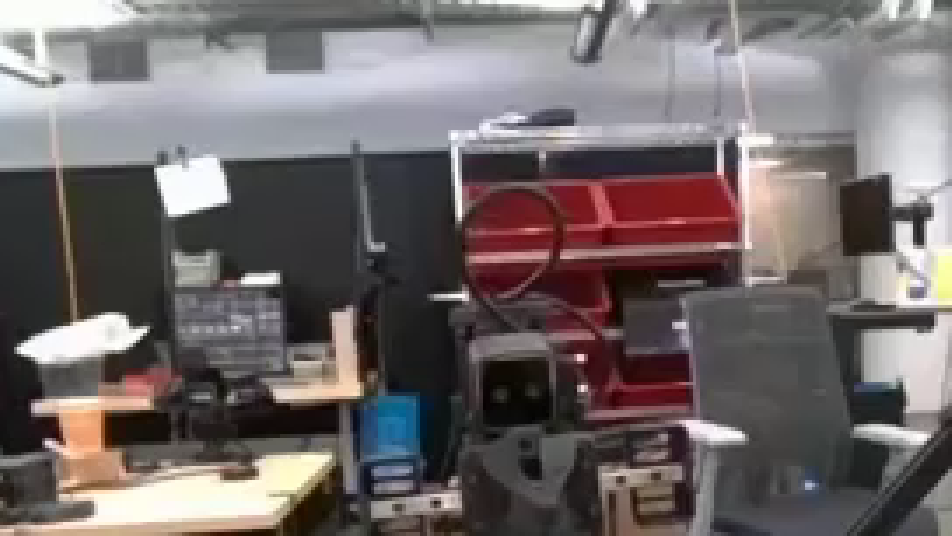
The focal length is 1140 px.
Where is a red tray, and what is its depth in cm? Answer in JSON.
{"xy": [666, 211], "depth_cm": 428.4}
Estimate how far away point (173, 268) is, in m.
4.112
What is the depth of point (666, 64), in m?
4.690
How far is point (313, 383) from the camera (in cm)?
369.4
